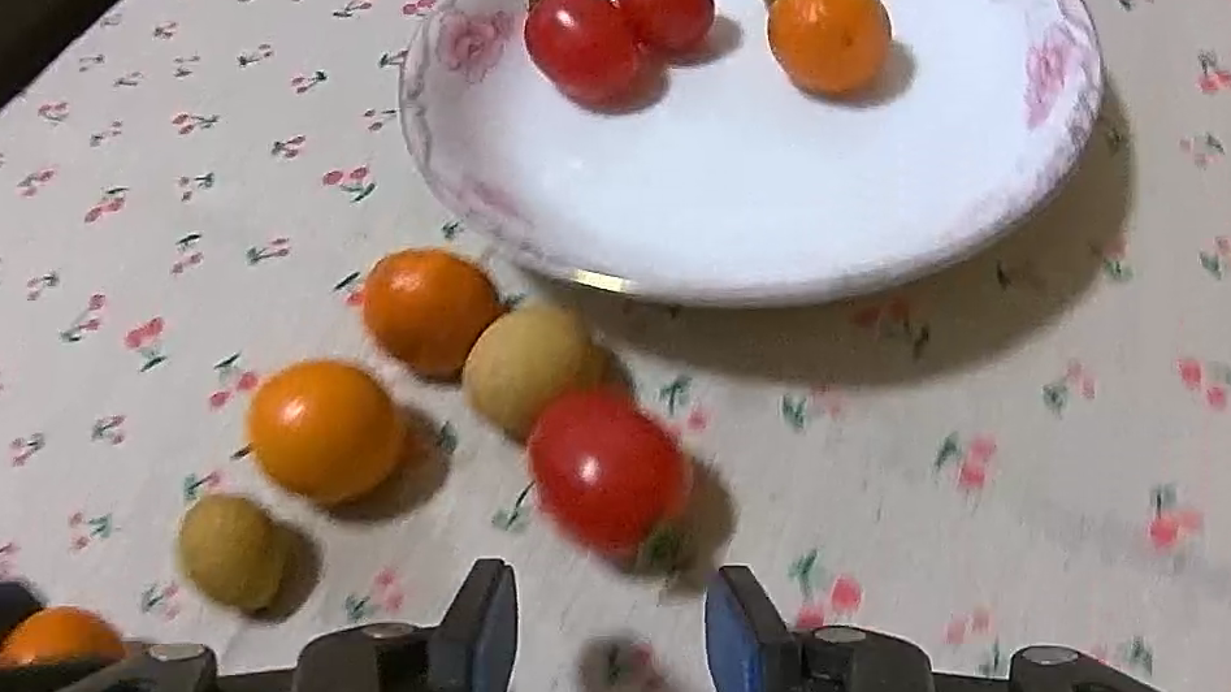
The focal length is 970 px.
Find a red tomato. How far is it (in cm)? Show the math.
Pixel: (581, 42)
Edges: (550, 79), (619, 11)
Apparent span = sqrt((619 - 550)^2 + (79 - 11)^2) = 97 px
Real span: about 2.8 cm
Distance = focal length * real span / apparent span = 970 * 2.8 / 97 = 28.0 cm
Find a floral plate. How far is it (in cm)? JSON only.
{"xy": [732, 187], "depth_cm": 24.9}
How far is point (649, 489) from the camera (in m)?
0.187
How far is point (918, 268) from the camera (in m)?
0.188
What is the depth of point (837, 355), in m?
0.221
